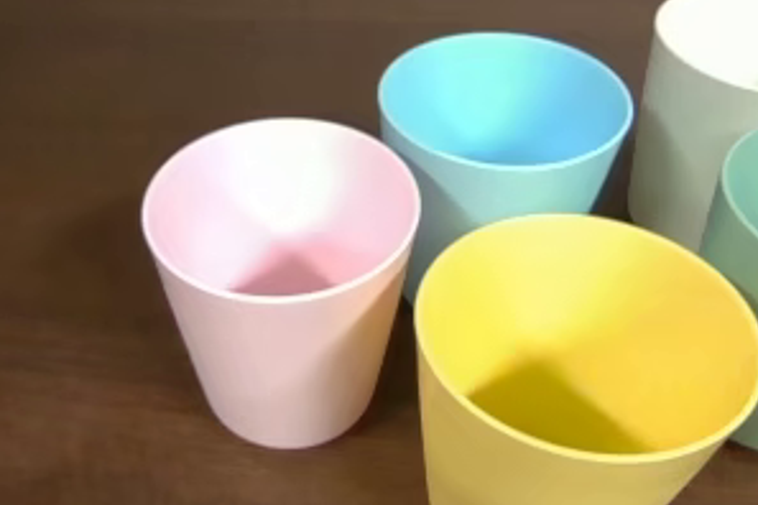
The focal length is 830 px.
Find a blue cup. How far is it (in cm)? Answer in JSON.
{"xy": [506, 105], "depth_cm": 29.3}
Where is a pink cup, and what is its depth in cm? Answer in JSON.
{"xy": [279, 215], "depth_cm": 26.9}
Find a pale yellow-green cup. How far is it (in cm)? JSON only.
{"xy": [590, 337], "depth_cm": 23.2}
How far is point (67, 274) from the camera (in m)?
0.334
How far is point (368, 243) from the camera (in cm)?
25.7
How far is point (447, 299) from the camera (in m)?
0.212
